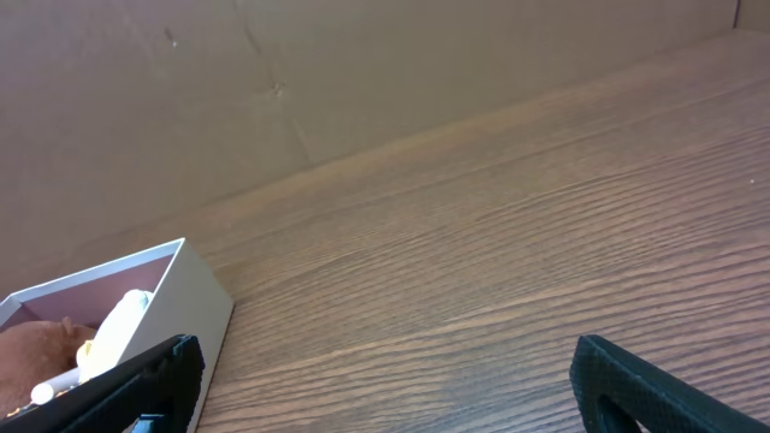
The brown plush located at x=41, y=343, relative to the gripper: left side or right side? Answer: left
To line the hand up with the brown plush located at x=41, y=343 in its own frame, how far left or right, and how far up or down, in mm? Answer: left: 291 and down: 165
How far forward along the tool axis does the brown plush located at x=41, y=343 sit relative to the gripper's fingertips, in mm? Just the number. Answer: 180
